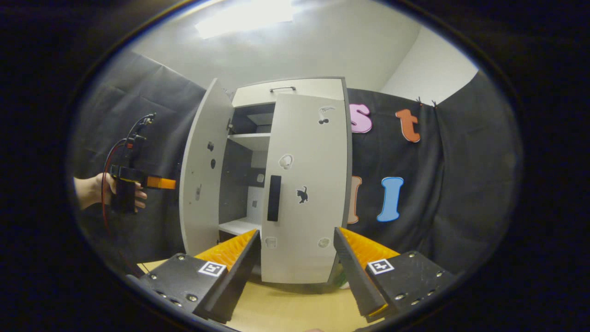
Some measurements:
The grey cabinet seen at x=295, y=90 and the black handle seen at x=274, y=198: which of them is farther from the lens?
Answer: Seen from the camera, of the grey cabinet seen at x=295, y=90 and the black handle seen at x=274, y=198 the further one is the grey cabinet.
Depth reading at the spot at x=370, y=151? Answer in centimetres.
Answer: The distance between the lens and the spot at x=370, y=151 is 81.3 cm.
Could you estimate how far the spot at x=187, y=147 is from the camera? Answer in centimetres.
Answer: In this image, the depth of the spot at x=187, y=147 is roughly 36.7 cm.
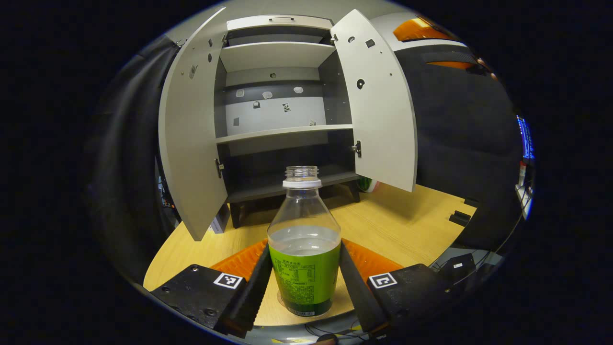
The spot at x=278, y=190 and the light grey cabinet seen at x=275, y=103: which of them is farther from the lens?
Answer: Seen from the camera, of the spot at x=278, y=190 and the light grey cabinet seen at x=275, y=103 the further one is the light grey cabinet seen at x=275, y=103.
Depth reading at the spot at x=292, y=178? Answer in centimetres.
Answer: The distance between the lens and the spot at x=292, y=178 is 12.4 cm.
Could you estimate how far the bottle seen at x=304, y=242 is from the camera? Answer in centimetres.
Answer: In this image, the depth of the bottle seen at x=304, y=242 is roughly 10.2 cm.
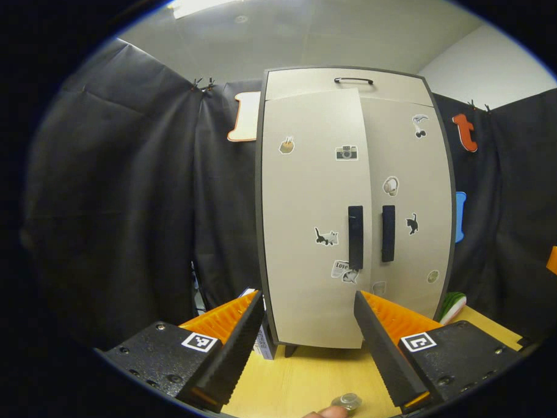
The small white box seen at x=265, y=348 and the white cabinet seen at x=349, y=83: which of them is farther from the lens?
Answer: Seen from the camera, of the small white box seen at x=265, y=348 and the white cabinet seen at x=349, y=83 the further one is the small white box.
Depth reading at the spot at x=269, y=350? Answer in centimetres.
Answer: The distance between the lens and the spot at x=269, y=350 is 48.0 cm.
Could you estimate how far the spot at x=243, y=146 is from the camera? Answer in centimetres.
Answer: In this image, the depth of the spot at x=243, y=146 is roughly 79.2 cm.
